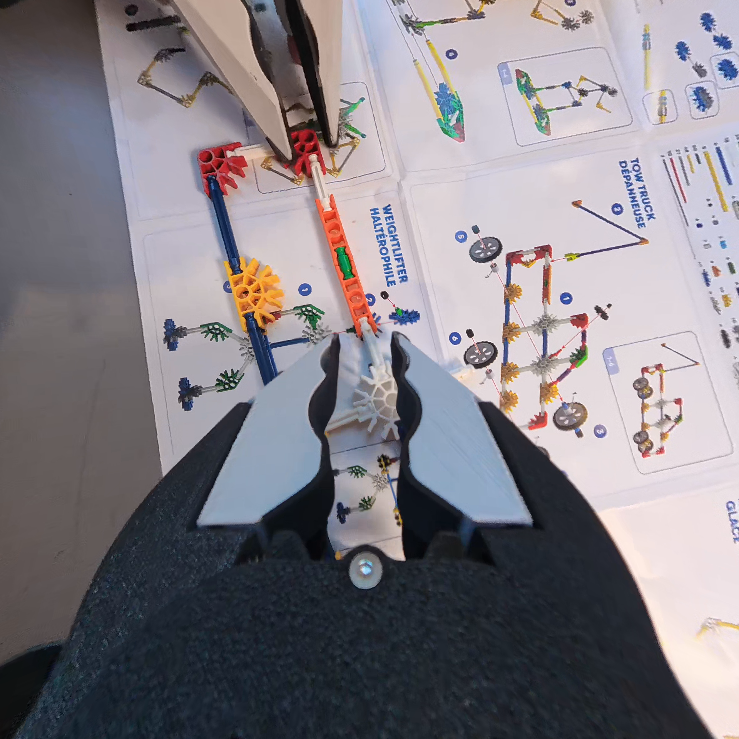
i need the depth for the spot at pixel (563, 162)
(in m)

0.17 meters.

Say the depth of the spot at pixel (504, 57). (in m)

0.18 meters.

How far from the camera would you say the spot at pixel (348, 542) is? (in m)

0.15 meters.

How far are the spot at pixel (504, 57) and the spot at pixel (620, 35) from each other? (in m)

0.07 meters.

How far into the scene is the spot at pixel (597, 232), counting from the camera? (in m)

0.17 meters.

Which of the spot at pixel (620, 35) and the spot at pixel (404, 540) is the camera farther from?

The spot at pixel (620, 35).

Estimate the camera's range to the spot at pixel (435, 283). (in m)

0.16 meters.

